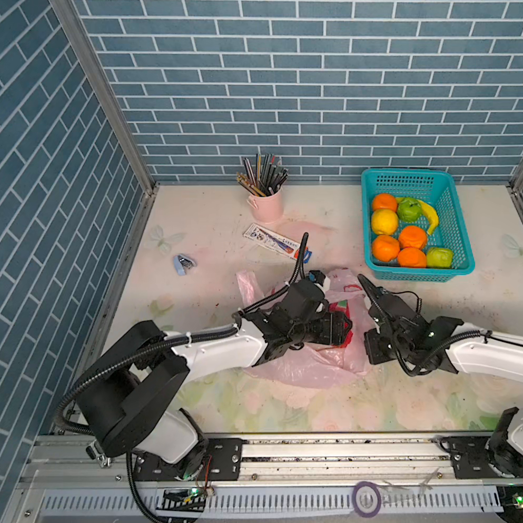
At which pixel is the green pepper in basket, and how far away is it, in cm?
(410, 208), 109.7 cm
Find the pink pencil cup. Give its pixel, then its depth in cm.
(266, 209), 108.1 cm
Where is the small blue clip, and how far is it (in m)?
(181, 262), 1.025 m
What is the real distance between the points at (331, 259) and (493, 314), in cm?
43.0
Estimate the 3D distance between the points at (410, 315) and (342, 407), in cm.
28.5
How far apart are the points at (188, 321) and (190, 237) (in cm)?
26.8
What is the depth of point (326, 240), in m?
1.097
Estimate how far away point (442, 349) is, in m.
0.600
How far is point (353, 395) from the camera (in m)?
0.835
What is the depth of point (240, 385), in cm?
84.5
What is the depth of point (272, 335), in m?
0.638
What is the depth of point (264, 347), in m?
0.618
